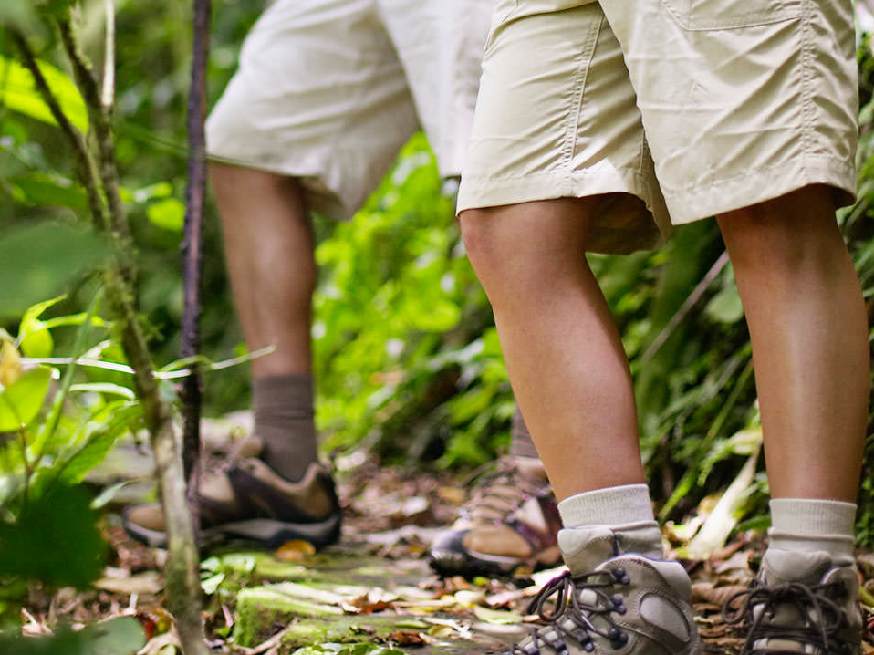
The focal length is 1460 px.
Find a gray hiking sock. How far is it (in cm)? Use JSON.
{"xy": [609, 518], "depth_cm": 145.9}
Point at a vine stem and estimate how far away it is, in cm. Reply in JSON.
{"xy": [155, 409], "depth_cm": 108.8}
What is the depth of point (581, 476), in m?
1.470
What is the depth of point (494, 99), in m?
1.534
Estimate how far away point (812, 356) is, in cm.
138.3
